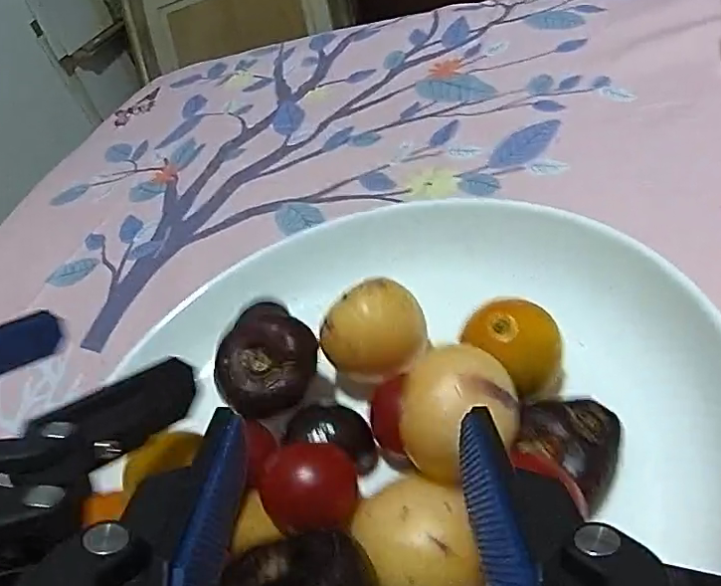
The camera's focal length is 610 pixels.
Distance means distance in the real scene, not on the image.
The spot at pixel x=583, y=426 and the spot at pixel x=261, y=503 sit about 0.106 meters from each other.
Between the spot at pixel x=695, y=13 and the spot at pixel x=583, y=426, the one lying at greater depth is the spot at pixel x=695, y=13.
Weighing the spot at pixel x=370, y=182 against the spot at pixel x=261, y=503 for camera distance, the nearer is the spot at pixel x=261, y=503.
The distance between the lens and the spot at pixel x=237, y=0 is 1.280 meters.
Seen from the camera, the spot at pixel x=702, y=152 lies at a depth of 0.283 meters.
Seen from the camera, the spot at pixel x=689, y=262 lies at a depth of 0.240 meters.
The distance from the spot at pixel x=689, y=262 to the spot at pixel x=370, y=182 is 0.192 meters.
